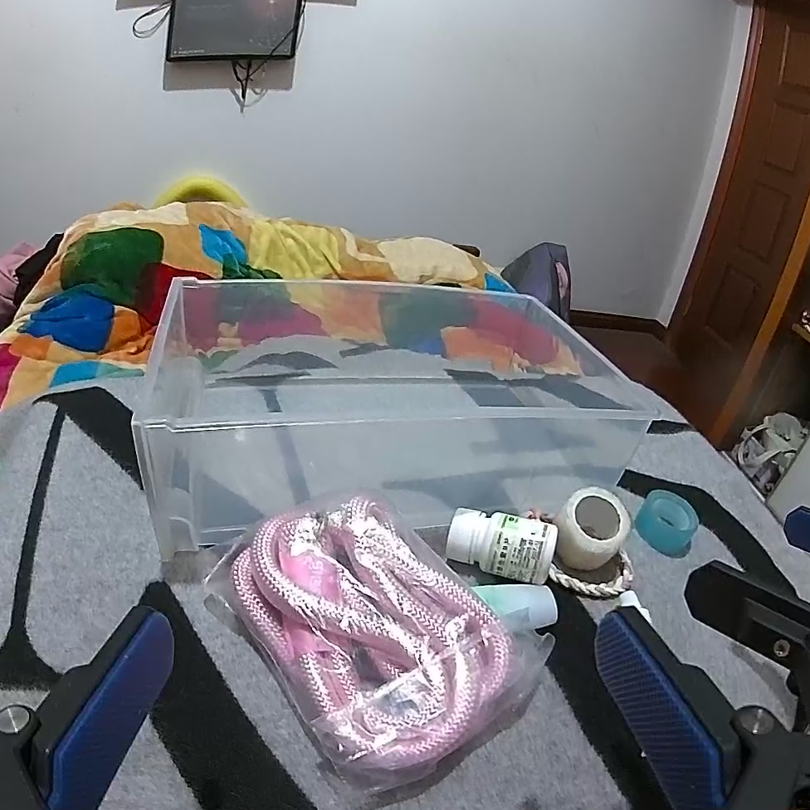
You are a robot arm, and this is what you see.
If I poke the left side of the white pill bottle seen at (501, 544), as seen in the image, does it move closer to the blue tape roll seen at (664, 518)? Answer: yes
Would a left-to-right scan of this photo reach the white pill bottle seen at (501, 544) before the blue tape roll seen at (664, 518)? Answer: yes
